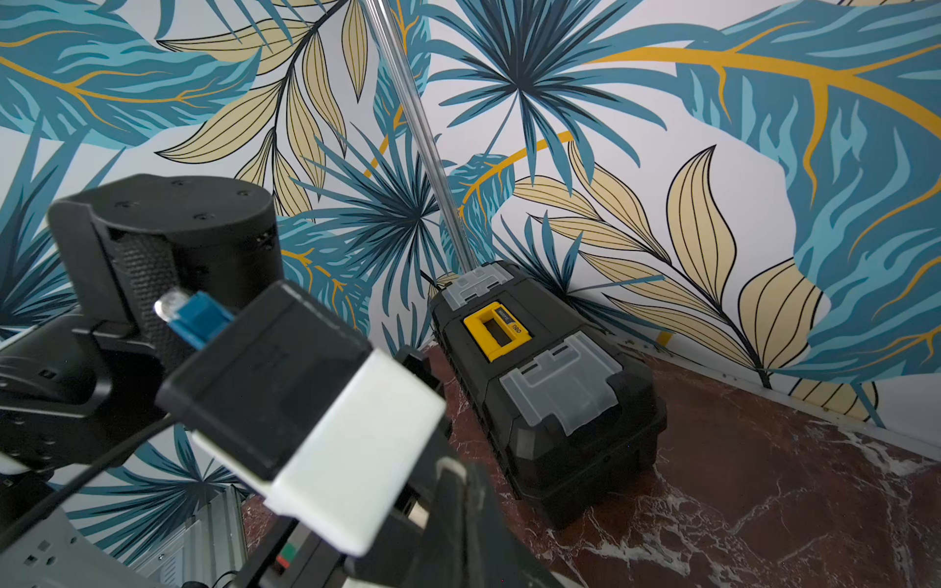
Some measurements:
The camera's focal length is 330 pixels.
What's the minimum gripper opening that fits around the toolbox located at 570,409? Measure in cm. Leave out the unit. 20.3
Can you see whether the toolbox located at 570,409 or the yellow handle located at 494,313 is farther from the camera? yellow handle
